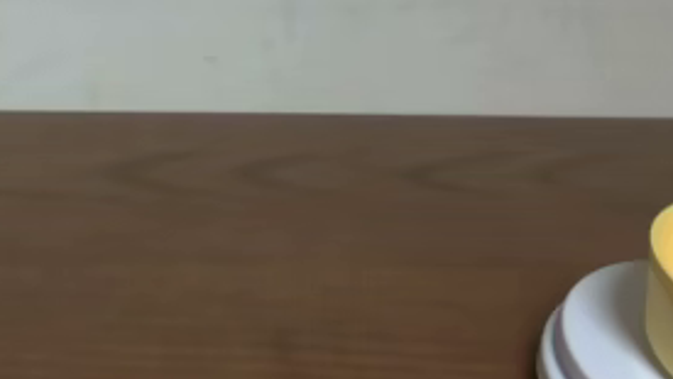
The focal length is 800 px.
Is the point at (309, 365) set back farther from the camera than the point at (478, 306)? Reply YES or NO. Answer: NO
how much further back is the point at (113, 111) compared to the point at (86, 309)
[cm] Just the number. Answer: 21.7
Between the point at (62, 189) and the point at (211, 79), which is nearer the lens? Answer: point at (62, 189)
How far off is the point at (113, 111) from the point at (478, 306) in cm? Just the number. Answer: 32.4
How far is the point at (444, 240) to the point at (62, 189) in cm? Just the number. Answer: 23.3
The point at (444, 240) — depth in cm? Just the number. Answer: 46.8
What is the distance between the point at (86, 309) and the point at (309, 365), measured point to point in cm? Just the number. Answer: 11.3
